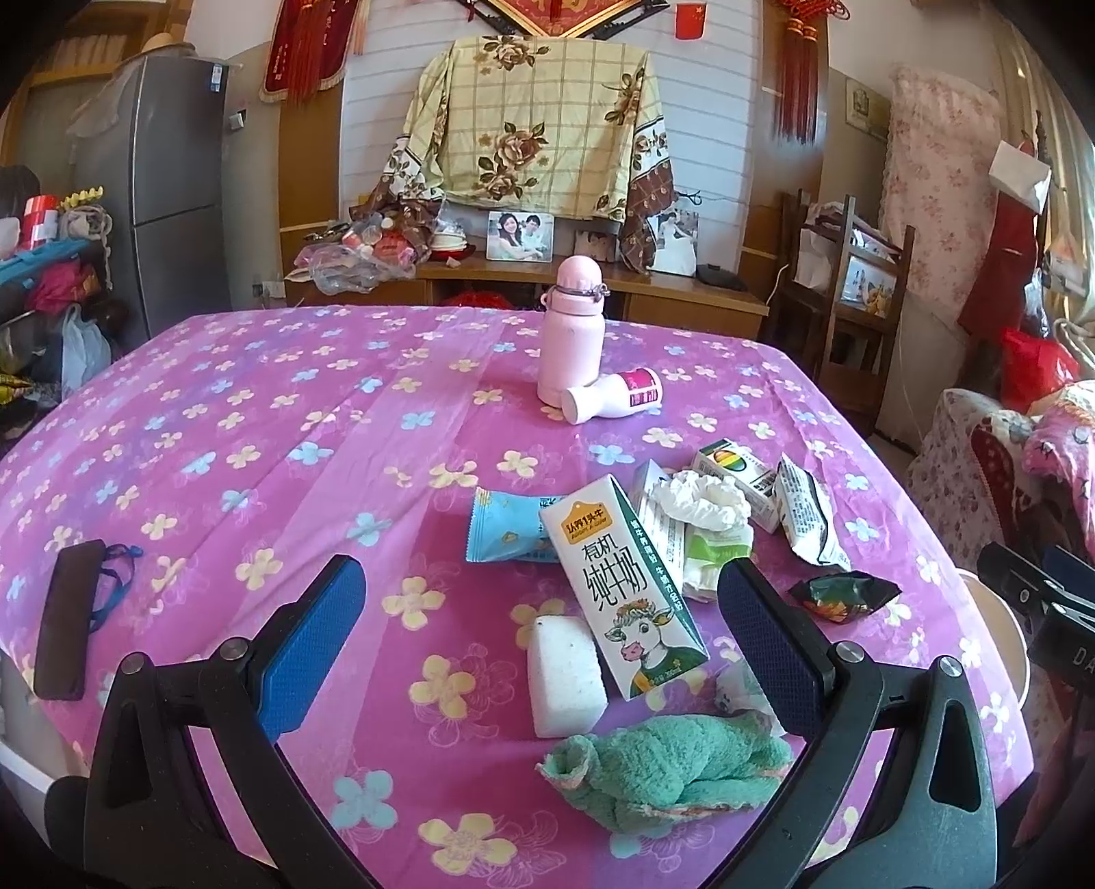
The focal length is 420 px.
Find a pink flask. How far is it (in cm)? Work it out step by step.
Location: (572, 334)
Edges: (541, 329), (603, 334)
Size in pixels = sqrt((603 - 541)**2 + (334 - 329)**2) = 62 px
Physical size ~ 6.7 cm
Distance = focal length * physical size / size in pixels = 420 * 6.7 / 62 = 45.4 cm
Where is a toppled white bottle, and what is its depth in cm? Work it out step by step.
Location: (629, 393)
Edges: (607, 375), (616, 417)
Size in pixels = sqrt((616 - 607)**2 + (417 - 375)**2) = 43 px
Physical size ~ 4.6 cm
Distance = focal length * physical size / size in pixels = 420 * 4.6 / 43 = 44.9 cm
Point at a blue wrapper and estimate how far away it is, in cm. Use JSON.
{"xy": [507, 529], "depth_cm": 28.8}
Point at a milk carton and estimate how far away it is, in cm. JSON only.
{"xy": [644, 631], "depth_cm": 19.4}
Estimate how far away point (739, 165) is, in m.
1.33
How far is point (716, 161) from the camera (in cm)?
134.0
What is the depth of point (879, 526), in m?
0.33
